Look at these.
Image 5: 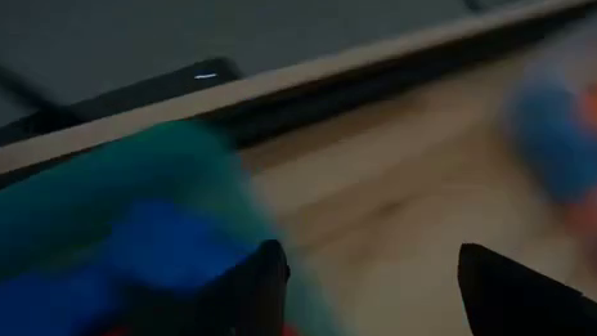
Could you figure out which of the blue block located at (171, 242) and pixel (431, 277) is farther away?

pixel (431, 277)

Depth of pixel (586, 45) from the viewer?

~30.6 cm

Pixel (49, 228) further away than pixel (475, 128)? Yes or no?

no

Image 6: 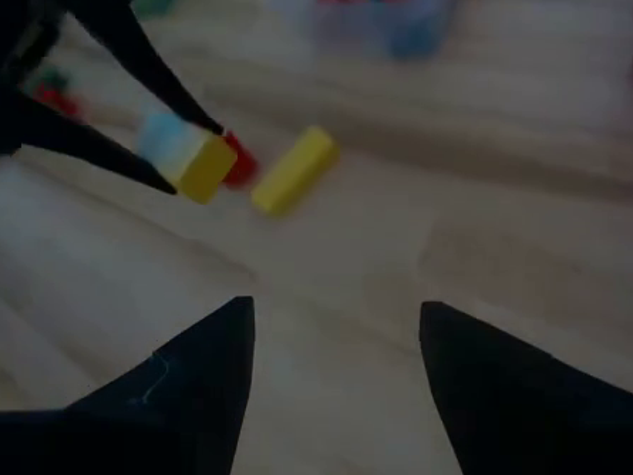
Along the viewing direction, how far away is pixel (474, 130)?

~31.4 cm

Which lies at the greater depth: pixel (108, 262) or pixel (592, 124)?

pixel (108, 262)

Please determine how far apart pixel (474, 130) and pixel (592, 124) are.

~6.8 cm

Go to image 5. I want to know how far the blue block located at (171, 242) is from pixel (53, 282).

~4.3 cm

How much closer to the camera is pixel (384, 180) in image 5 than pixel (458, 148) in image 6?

6.8 cm

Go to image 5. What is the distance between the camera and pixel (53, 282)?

~16.0 cm

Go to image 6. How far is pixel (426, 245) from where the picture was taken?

~30.2 cm

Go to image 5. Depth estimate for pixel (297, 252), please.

~21.8 cm

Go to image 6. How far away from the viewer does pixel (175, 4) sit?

~50.1 cm

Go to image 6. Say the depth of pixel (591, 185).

~27.4 cm

